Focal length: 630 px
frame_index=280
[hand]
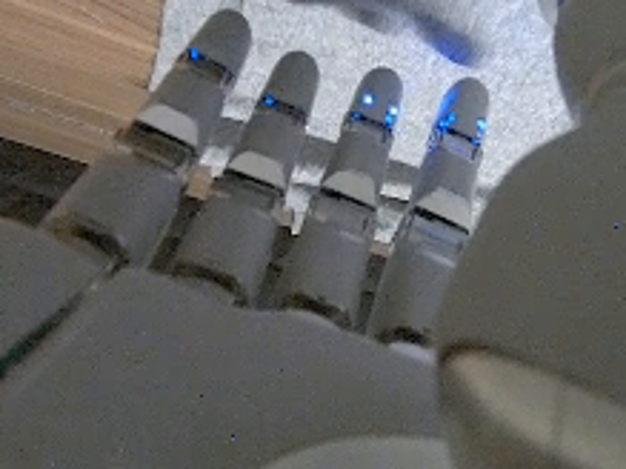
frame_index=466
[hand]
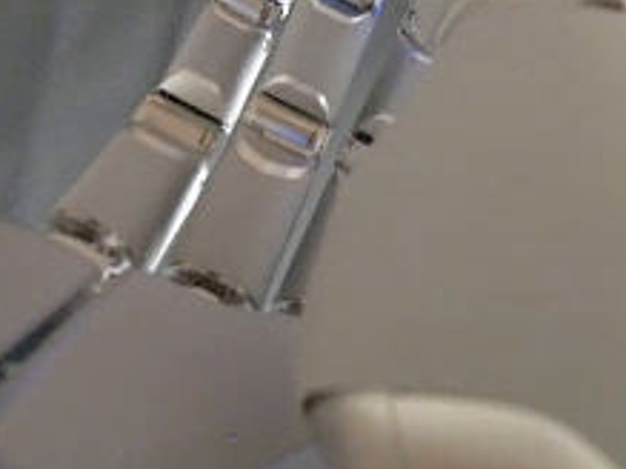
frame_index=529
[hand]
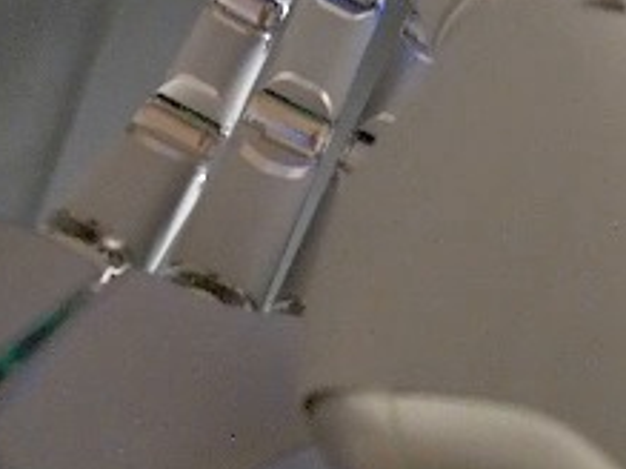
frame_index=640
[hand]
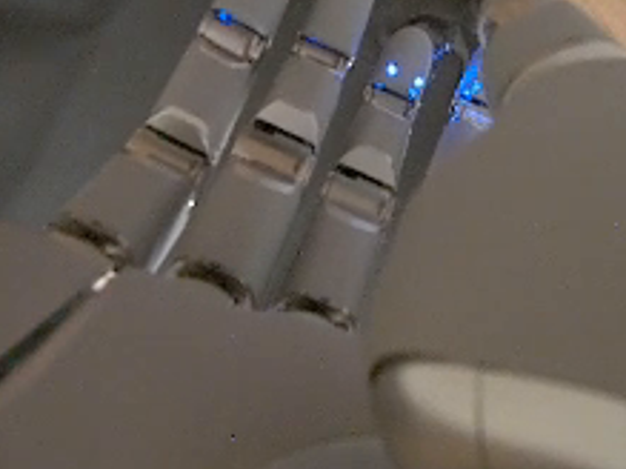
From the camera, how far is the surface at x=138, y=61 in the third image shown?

47.0 centimetres, roughly.

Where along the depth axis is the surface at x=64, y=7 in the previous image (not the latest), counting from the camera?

Approximately 43.9 centimetres.

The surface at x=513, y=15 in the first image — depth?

Depth: 16.3 centimetres.

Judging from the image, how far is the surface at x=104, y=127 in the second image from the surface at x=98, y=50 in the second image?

Somewhere around 7.5 centimetres.

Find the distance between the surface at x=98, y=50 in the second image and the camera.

The camera is 60.2 centimetres from the surface at x=98, y=50 in the second image.

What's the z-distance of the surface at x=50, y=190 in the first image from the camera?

That's 79.6 centimetres.

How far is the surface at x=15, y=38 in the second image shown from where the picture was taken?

Around 58.5 centimetres.

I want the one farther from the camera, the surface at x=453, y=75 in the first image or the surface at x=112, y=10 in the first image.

The surface at x=112, y=10 in the first image is the farther one.

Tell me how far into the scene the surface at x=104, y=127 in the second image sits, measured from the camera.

Looks like 64.5 centimetres.

